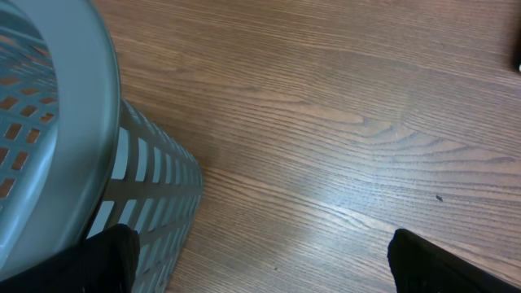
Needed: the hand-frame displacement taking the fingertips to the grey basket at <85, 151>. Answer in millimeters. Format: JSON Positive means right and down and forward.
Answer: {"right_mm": -52, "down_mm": -36, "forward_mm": 0}
